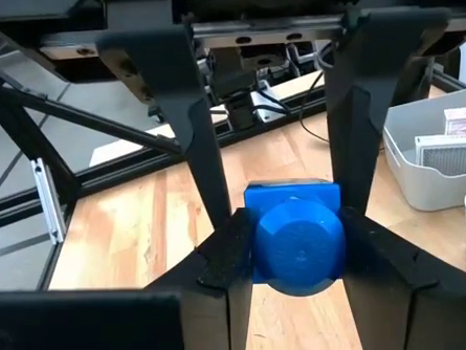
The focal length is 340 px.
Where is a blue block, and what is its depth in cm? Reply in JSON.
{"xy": [300, 239], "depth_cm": 9.1}
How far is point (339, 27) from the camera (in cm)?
13.1
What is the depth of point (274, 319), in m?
0.363
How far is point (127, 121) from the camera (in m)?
2.888
